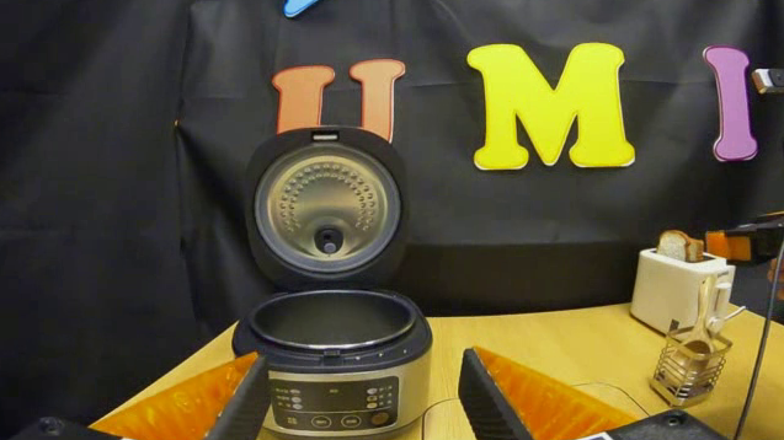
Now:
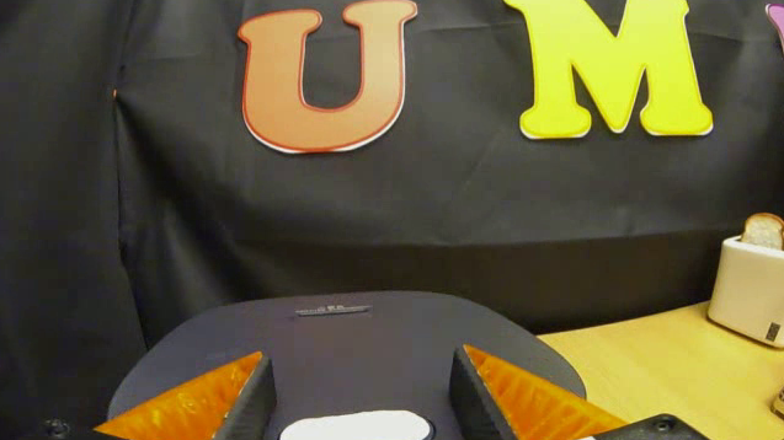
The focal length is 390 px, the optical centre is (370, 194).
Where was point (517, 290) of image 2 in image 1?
[471, 283]
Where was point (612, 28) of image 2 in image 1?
[552, 83]
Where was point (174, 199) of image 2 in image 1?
[222, 207]
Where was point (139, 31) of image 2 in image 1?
[191, 74]
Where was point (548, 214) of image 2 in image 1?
[492, 225]
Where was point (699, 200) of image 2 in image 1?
[620, 218]
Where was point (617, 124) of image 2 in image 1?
[549, 159]
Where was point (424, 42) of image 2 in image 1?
[408, 95]
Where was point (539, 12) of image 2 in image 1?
[494, 73]
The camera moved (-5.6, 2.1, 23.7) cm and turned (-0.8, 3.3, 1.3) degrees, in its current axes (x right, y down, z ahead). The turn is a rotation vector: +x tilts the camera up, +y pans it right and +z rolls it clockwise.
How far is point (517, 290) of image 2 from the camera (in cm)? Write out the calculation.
Same point in image 1: (471, 283)
Lens distortion: too large to triangulate
Depth by eye ≈ 54.3 cm
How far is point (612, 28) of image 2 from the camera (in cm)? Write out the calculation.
Same point in image 1: (552, 83)
Lens distortion: too large to triangulate
Depth by eye ≈ 46.4 cm
